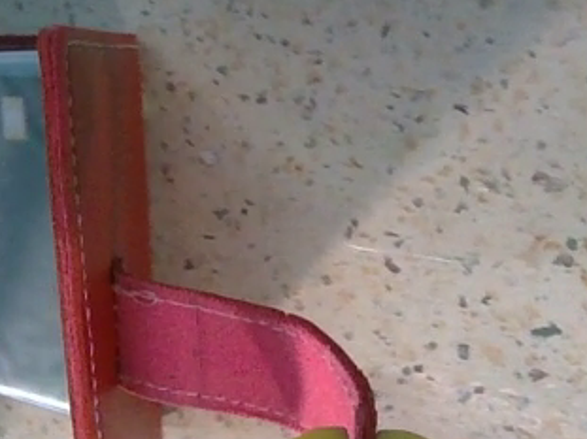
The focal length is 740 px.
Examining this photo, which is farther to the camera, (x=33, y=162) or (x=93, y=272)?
(x=33, y=162)

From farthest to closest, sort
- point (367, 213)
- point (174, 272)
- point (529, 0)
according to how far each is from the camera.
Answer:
point (174, 272) > point (367, 213) > point (529, 0)

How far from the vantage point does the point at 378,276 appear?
156mm

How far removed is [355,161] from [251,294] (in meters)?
0.044

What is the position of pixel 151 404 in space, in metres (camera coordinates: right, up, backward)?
(-0.036, -0.047, -0.193)

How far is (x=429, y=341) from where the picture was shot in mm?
152

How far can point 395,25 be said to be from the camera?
0.144 m

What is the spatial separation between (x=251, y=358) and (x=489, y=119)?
0.064m

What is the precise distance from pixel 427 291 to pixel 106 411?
0.249ft

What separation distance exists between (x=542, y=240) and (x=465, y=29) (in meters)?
0.042

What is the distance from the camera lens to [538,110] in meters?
0.131

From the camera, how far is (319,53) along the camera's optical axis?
15.5 centimetres

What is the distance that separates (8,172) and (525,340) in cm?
13.6

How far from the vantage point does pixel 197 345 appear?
152mm

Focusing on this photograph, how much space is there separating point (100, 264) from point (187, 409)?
0.052 metres

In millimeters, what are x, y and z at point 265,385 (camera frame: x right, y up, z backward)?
(-5, -31, -141)

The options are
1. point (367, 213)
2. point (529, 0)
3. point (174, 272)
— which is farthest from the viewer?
point (174, 272)

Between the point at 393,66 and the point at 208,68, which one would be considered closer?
the point at 393,66

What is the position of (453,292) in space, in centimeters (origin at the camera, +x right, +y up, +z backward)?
(3.2, -1.5, -14.7)

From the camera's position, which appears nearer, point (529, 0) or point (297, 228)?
point (529, 0)

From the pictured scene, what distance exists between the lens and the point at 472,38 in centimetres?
13.6

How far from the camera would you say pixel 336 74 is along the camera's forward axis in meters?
0.153

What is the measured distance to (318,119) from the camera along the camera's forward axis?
0.519ft
